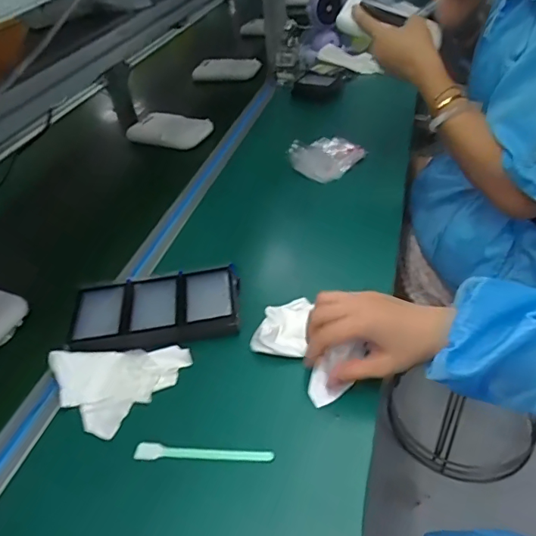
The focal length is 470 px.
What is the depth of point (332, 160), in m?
0.74
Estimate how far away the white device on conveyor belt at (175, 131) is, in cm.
87.9
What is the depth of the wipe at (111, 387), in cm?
47.4
